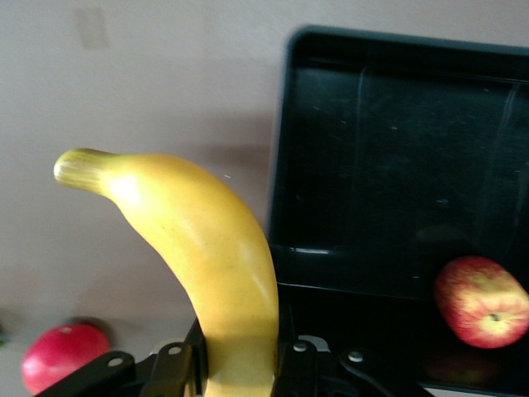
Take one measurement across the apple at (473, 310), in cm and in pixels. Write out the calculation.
Actual span ≈ 6.8 cm
Edge pixels: (453, 331), (510, 274)
Apparent span = sqrt((510 - 453)^2 + (331 - 274)^2) = 81 px
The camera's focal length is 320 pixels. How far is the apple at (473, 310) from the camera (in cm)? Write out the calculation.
Distance from the camera = focal length * actual span / apparent span = 320 * 6.8 / 81 = 26.9 cm
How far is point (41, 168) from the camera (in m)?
0.308
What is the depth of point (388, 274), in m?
0.328
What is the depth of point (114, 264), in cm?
34.3
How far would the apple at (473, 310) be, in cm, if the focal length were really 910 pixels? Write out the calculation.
Distance from the camera = focal length * actual span / apparent span = 910 * 6.8 / 81 = 76.4 cm
